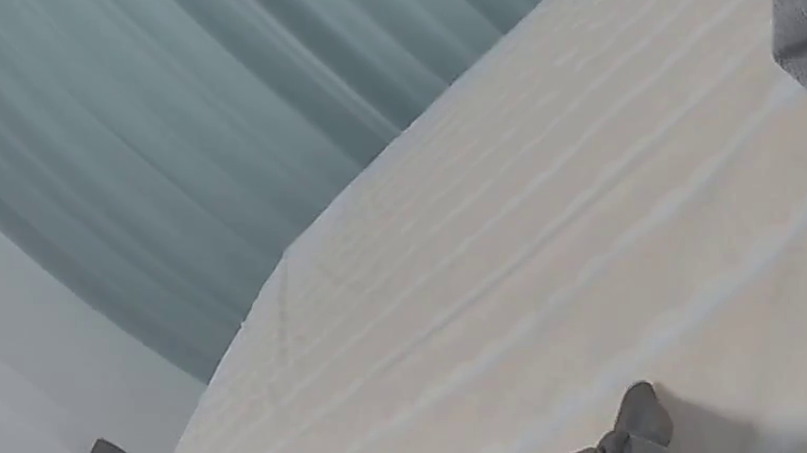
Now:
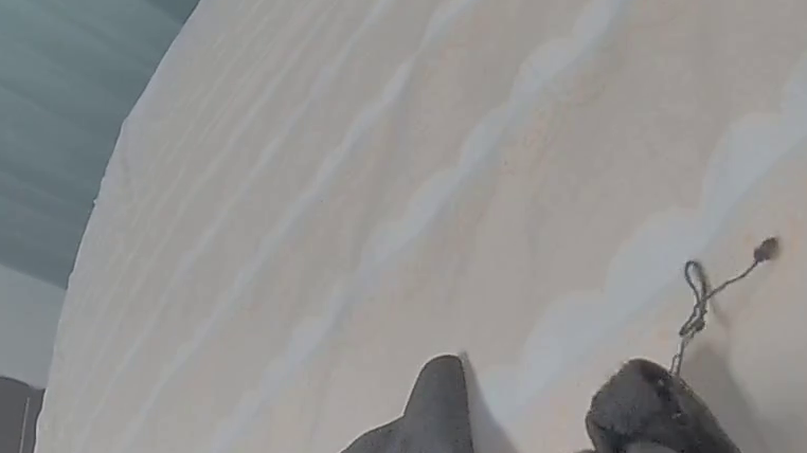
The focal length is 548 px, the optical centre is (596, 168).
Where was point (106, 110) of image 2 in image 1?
[273, 230]
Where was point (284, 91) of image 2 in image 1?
[508, 383]
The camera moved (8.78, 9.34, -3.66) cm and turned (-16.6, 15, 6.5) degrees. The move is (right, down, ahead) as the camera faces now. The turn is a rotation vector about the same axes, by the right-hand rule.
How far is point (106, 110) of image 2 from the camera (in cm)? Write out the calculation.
In image 1: (273, 230)
Lens distortion: too large to triangulate
Depth: about 134.6 cm
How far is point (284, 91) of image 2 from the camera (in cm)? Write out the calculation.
In image 1: (508, 383)
Lens distortion: too large to triangulate
Depth: about 32.8 cm
